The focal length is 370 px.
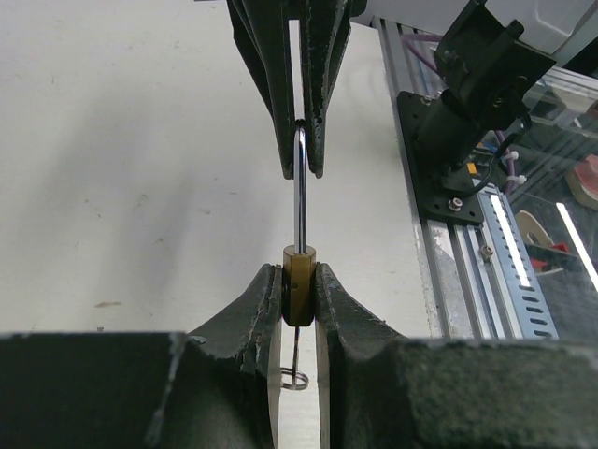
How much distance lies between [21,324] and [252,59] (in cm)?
20.2

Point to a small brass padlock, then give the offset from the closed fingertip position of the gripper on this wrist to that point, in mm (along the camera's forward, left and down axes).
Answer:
(299, 285), offset (-20, 0, 2)

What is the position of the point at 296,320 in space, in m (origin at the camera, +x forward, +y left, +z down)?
(0.131, 0.001, 0.033)

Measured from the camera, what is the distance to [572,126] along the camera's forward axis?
55.8 centimetres

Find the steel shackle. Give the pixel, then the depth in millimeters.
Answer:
(299,187), 133 millimeters

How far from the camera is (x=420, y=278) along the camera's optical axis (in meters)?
0.31

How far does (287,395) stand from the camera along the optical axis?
230mm

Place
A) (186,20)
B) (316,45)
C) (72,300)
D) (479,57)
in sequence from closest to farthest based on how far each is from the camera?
(316,45) < (72,300) < (479,57) < (186,20)

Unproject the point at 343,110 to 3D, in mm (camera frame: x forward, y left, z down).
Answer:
(416, -50, -133)

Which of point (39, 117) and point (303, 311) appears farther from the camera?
point (39, 117)

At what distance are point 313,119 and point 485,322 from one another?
0.860ft

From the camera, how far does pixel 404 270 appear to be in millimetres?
310

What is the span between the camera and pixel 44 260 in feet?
0.78

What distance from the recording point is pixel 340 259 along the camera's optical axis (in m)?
0.30

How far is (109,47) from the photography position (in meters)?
0.37

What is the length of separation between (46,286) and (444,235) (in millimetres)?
325

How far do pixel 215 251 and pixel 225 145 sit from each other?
113 millimetres

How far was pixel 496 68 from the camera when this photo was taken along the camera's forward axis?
29.2 cm

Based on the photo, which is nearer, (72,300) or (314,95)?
(314,95)

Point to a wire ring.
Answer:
(300, 376)
